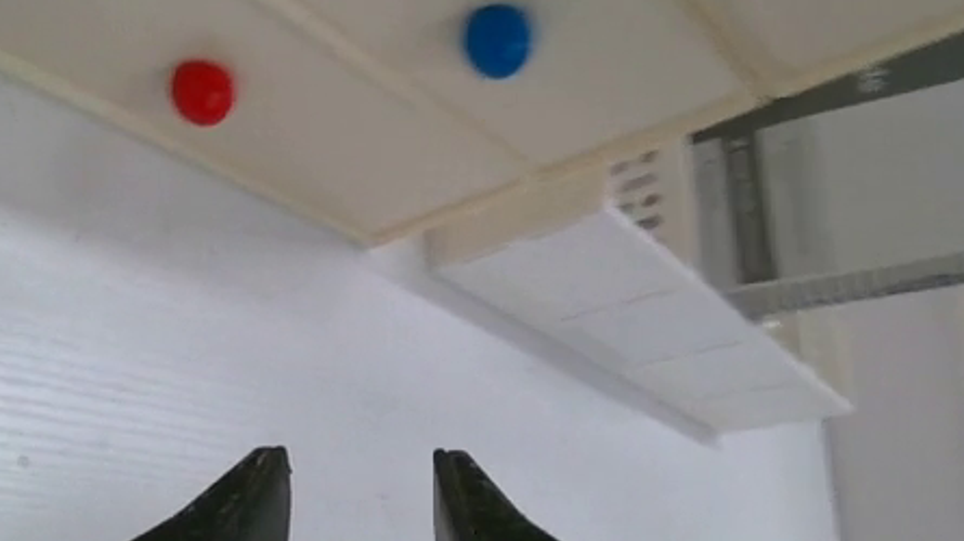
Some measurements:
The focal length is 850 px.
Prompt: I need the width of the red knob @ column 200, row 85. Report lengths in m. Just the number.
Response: 0.018

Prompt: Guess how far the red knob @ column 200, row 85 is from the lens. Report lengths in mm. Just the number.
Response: 244

